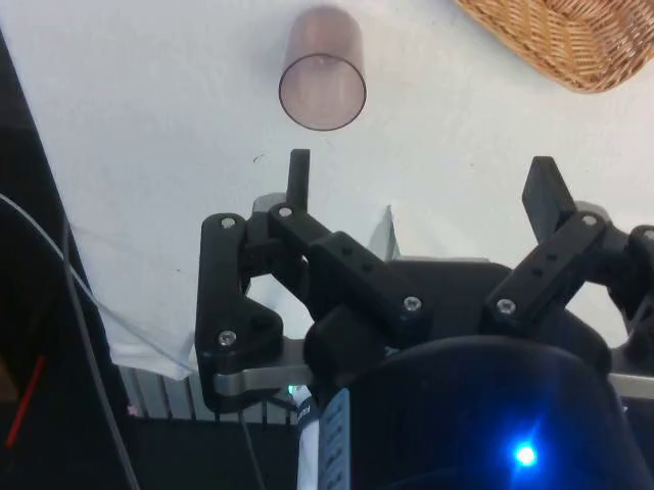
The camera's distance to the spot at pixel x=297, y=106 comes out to 49.6cm.
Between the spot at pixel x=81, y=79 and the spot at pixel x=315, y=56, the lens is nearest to the spot at pixel x=315, y=56.
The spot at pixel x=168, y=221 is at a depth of 73.1cm.
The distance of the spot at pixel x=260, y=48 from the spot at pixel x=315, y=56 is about 12.5cm.
